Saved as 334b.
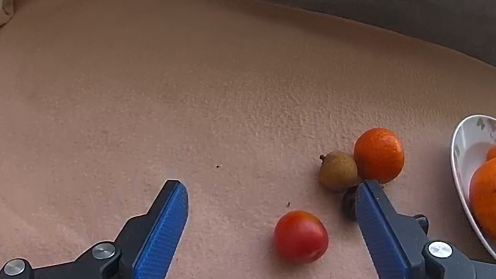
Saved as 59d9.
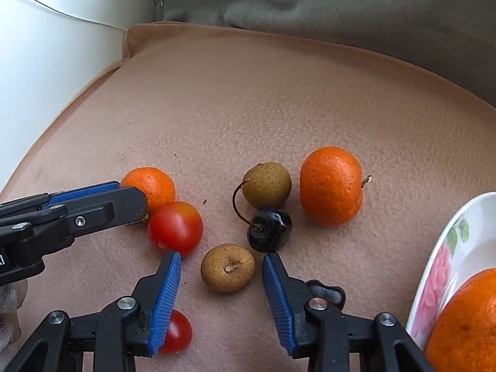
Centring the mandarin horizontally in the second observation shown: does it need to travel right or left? Right
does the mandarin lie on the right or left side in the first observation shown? Right
